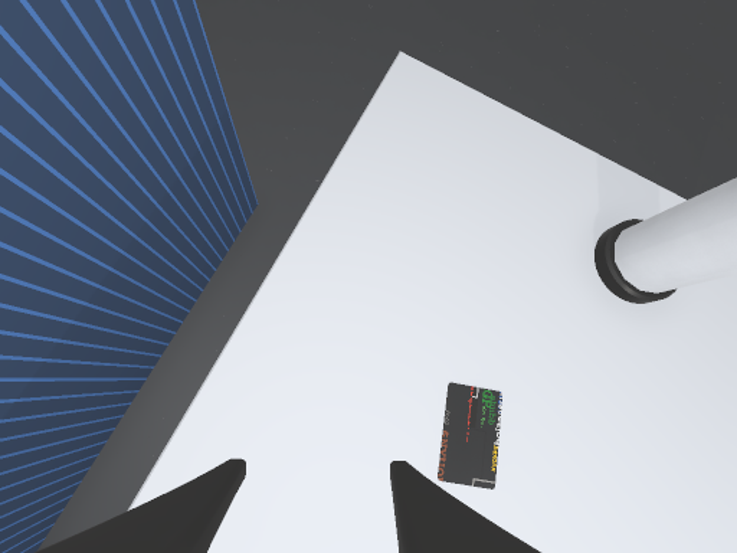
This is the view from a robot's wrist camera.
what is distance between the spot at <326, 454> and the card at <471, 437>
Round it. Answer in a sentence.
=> The vector from the spot at <326, 454> to the card at <471, 437> has a length of 5 inches.
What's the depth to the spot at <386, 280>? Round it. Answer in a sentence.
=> The camera is separated from the spot at <386, 280> by 16 inches.
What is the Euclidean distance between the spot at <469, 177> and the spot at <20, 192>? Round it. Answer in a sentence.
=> The direct distance between the spot at <469, 177> and the spot at <20, 192> works out to 20 inches.
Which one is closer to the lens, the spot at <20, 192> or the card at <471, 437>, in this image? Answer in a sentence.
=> Between the card at <471, 437> and the spot at <20, 192>, the nearer to the camera turns out to be the card at <471, 437>.
